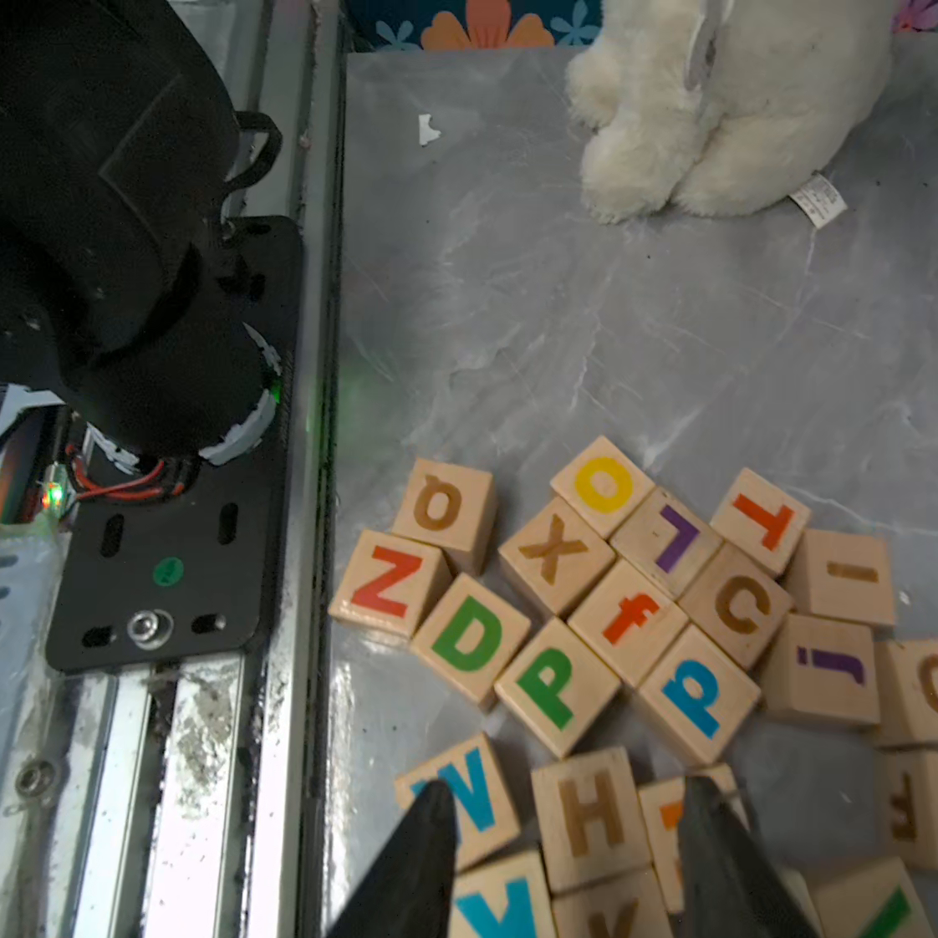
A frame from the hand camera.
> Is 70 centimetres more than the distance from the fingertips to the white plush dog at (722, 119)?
yes
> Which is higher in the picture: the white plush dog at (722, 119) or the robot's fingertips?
the white plush dog at (722, 119)
